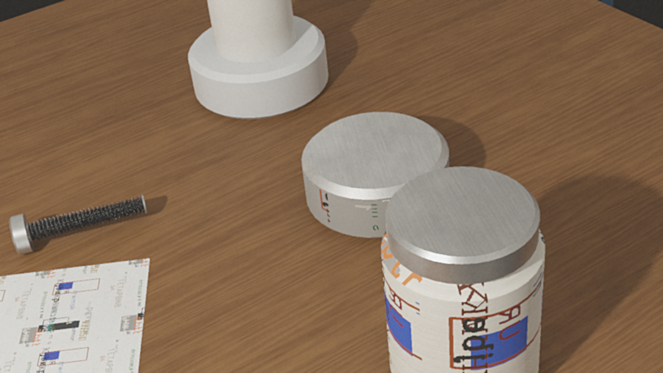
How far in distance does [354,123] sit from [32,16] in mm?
370

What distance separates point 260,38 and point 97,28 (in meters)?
0.21

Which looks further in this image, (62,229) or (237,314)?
(62,229)

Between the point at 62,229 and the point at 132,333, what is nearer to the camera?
the point at 132,333

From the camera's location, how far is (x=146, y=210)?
577 millimetres

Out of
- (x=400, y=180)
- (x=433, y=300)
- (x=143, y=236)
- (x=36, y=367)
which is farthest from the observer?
(x=143, y=236)

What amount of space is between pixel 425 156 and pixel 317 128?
117 millimetres

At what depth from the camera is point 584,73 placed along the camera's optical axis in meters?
0.67

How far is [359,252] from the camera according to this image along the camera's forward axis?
545mm

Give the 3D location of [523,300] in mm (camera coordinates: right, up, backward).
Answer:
(80, -47, -407)

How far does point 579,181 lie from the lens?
578mm

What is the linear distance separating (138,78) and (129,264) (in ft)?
0.69

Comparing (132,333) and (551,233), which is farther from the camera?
(551,233)

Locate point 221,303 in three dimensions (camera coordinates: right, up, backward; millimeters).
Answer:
(-59, -62, -523)

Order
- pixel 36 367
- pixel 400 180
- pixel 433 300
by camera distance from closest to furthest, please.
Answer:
pixel 433 300
pixel 36 367
pixel 400 180

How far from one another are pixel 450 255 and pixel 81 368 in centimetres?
21.1

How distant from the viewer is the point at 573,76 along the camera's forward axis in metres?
0.67

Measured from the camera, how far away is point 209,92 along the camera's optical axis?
662 millimetres

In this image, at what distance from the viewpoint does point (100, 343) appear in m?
0.51

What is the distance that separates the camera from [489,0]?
2.535 ft

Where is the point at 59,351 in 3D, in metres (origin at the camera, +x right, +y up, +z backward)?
(-0.140, -0.085, -0.504)

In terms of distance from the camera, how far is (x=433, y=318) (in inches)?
16.01
